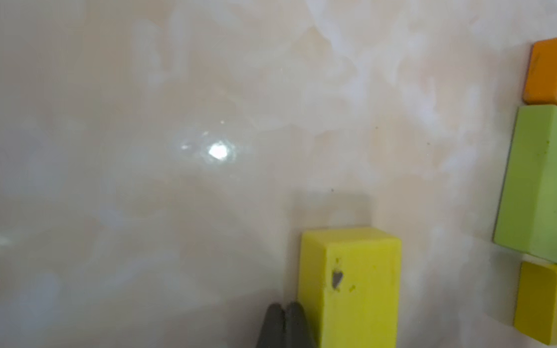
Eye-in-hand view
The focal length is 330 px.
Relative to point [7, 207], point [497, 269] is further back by 81 millimetres.
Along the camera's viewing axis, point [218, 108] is 88 millimetres out.
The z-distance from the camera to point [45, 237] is 75 millimetres.
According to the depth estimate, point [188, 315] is 91 millimetres from the camera.
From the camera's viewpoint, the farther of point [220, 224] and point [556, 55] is point [556, 55].
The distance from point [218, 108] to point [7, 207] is 49 millimetres.
